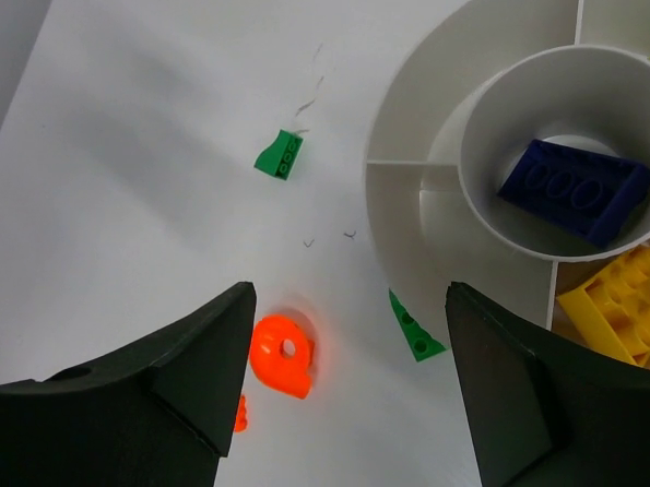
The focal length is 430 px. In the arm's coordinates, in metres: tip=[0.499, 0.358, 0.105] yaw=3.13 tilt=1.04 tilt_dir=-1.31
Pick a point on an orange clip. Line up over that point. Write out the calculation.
Orange clip: pixel (282, 371)
Where the gripper would land: (434, 287)
Gap right in the image ≈ -0.099 m
Gap up in the image ≈ -0.055 m
Image right, in the arm's axes = (cos(yaw), sin(yaw)) = (cos(3.13), sin(3.13)) = (-1.000, 0.012)
Image up, in the arm's axes = (-sin(yaw), cos(yaw)) = (-0.012, -1.000)
Move = gap right × image right + gap up × image up = -0.099 × (-1.000, 0.012) + (-0.055) × (-0.012, -1.000) = (0.100, 0.054) m
Target = tip + move = (0.499, 0.358) + (0.100, 0.054) = (0.599, 0.412) m
Distance to move = √(0.100² + 0.054²) = 0.114 m
Already lined up (within 0.02 m)? 0.114 ≥ 0.02, so no
